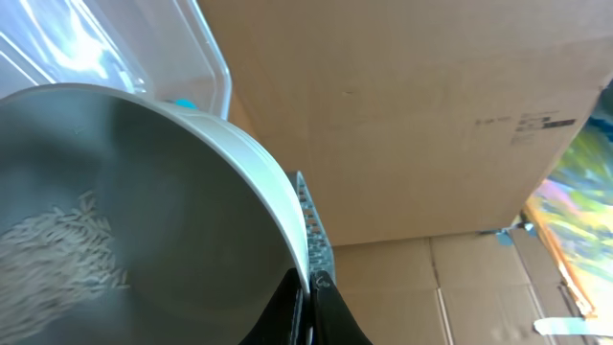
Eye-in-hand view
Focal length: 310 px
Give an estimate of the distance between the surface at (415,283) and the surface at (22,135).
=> approx. 123.8 centimetres
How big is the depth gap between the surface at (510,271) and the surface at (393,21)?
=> approx. 56.6 centimetres
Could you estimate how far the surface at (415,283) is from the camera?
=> approx. 115.3 centimetres
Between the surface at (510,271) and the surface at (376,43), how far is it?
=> approx. 100.3 centimetres
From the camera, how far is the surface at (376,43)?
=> approx. 57.8 centimetres
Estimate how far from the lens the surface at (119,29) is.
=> approx. 30.0 centimetres
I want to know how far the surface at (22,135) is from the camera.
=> approx. 9.5 centimetres
